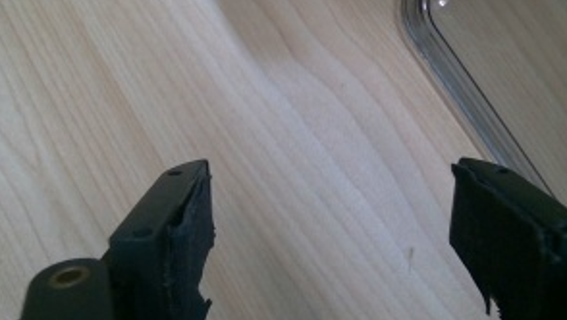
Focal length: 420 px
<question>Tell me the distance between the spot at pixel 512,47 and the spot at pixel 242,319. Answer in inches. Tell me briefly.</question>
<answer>Around 7.1 inches, point to point.</answer>
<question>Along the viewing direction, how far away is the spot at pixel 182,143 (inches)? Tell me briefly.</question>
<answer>Close to 6.4 inches.</answer>
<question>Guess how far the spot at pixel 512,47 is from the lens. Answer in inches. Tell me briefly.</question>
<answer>Looks like 8.1 inches.</answer>
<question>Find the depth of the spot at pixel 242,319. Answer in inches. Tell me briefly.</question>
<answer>Approximately 6.0 inches.</answer>
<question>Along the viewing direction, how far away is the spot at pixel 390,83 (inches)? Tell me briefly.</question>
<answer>About 7.4 inches.</answer>
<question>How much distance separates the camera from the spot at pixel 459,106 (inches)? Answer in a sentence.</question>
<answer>The spot at pixel 459,106 sits about 7.5 inches away.</answer>
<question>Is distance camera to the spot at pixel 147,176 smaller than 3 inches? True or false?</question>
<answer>false</answer>
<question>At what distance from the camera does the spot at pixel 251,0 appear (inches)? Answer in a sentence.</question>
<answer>I'd estimate 7.2 inches.</answer>
